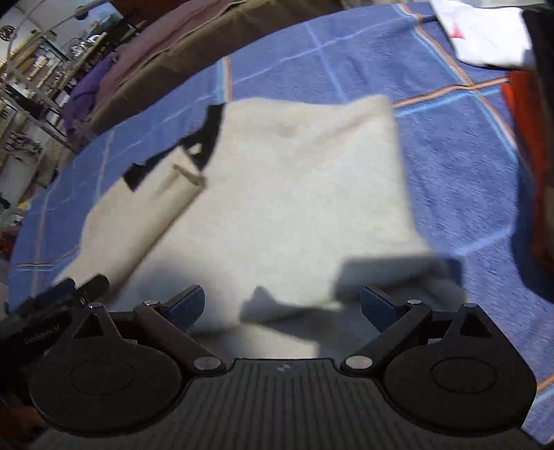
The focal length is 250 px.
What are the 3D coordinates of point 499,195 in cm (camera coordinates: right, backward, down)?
(19.3, -16.9, -2.6)

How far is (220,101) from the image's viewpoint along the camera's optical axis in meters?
0.341

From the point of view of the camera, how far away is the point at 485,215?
0.171m

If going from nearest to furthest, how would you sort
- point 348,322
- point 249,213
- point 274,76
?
point 348,322 → point 249,213 → point 274,76

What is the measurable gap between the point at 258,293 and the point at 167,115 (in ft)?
1.149

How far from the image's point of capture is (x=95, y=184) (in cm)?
42.6

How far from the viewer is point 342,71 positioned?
0.899ft

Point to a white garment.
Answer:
(484, 34)

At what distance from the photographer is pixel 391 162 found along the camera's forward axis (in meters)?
0.189

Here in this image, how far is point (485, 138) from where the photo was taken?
18.7 centimetres

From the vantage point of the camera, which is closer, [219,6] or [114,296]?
[114,296]

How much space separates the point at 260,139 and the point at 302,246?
0.131m

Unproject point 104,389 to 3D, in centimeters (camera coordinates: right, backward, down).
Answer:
(-3.9, -3.7, 3.6)

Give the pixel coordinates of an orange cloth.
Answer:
(523,114)

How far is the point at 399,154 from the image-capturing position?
19.2 cm

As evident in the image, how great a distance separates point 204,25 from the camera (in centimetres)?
60.4

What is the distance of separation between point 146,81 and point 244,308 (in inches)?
32.93

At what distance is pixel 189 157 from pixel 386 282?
0.879ft

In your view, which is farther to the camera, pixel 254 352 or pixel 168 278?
pixel 168 278
